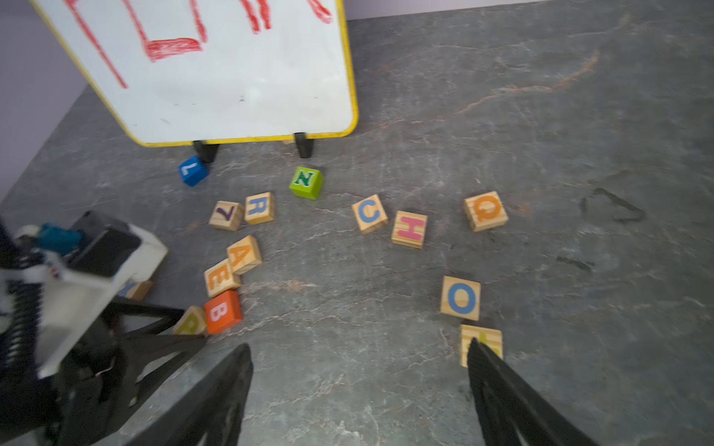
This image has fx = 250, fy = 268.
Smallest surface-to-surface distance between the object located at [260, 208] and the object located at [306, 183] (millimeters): 28
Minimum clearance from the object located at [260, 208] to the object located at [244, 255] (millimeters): 18
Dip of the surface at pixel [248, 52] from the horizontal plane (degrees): 67
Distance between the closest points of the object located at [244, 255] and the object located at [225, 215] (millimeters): 23
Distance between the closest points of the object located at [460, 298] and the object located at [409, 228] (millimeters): 34
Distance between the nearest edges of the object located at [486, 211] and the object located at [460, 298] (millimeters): 47
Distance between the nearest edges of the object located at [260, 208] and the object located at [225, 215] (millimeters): 9
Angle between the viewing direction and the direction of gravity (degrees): 25
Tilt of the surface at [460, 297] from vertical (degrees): 89
